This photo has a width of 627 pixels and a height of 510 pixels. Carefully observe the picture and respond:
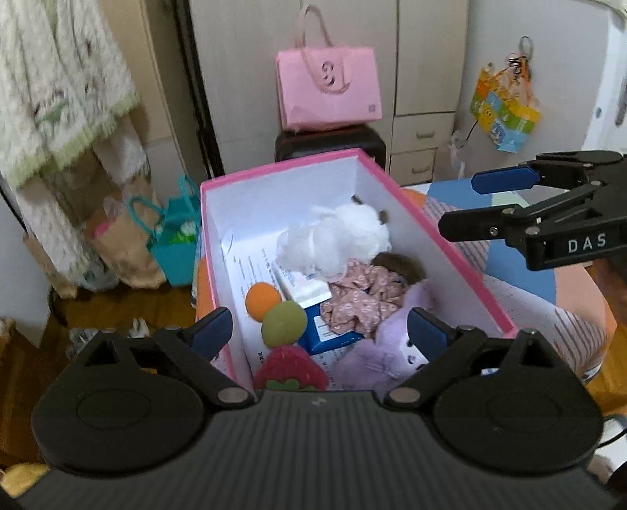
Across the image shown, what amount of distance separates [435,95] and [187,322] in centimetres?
136.5

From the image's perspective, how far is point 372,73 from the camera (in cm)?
82.0

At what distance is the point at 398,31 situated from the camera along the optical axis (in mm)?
827

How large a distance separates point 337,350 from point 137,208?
0.908 meters

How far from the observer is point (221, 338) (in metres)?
0.122

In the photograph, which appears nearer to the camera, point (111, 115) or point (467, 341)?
point (467, 341)

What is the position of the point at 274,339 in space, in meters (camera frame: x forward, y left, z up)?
(0.255, 0.038, -0.088)

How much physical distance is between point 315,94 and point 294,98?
65 mm

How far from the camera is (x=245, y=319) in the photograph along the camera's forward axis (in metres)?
0.312

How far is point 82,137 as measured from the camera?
547mm

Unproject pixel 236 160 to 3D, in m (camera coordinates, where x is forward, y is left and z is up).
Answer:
(1.024, 0.292, 0.299)

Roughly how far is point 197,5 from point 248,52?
0.241 meters

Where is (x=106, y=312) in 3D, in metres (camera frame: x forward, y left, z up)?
(1.038, 0.940, -0.316)

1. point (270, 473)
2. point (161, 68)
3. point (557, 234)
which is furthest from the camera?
point (161, 68)

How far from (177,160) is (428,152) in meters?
1.110

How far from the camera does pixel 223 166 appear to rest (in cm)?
102.3

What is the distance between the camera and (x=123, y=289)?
1128 mm

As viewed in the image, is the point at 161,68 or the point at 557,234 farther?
the point at 161,68

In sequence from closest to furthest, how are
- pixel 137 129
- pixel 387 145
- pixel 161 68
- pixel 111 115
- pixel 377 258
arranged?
pixel 377 258 → pixel 111 115 → pixel 161 68 → pixel 137 129 → pixel 387 145

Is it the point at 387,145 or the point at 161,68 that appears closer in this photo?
the point at 161,68

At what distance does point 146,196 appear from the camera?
0.937 m

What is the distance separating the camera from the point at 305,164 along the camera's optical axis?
0.339m

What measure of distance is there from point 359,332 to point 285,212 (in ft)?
0.606
